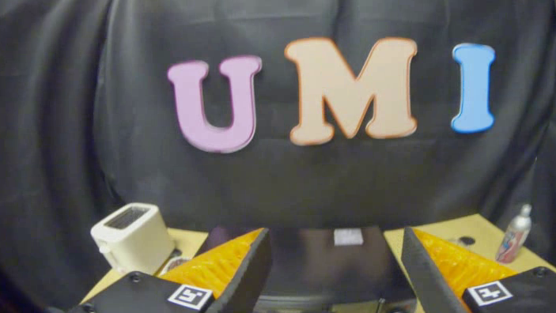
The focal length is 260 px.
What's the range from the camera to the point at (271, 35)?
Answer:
636 mm.
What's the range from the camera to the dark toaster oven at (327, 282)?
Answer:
339 mm.
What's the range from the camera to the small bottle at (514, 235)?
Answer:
383 mm.
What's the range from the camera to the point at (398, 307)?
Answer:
276 mm.
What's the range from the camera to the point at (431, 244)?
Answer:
109 mm.
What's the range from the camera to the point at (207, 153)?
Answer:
774 mm.
